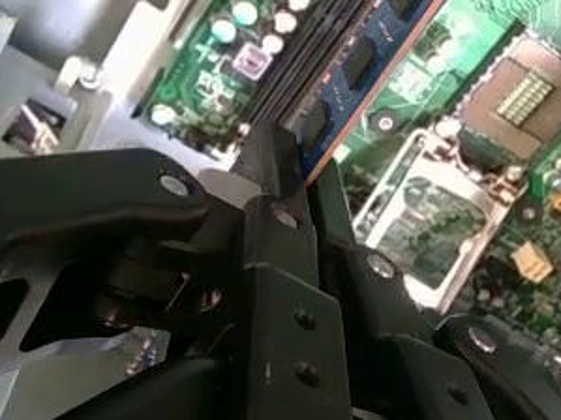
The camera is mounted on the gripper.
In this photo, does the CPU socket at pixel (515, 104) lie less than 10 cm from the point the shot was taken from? Nope.
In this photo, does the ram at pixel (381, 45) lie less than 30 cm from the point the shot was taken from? Yep.
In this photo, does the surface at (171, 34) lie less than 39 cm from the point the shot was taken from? Yep.
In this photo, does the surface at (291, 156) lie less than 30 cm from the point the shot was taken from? Yep.
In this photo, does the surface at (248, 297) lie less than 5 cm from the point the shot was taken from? Nope.
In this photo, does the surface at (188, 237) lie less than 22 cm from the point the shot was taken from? Yep.
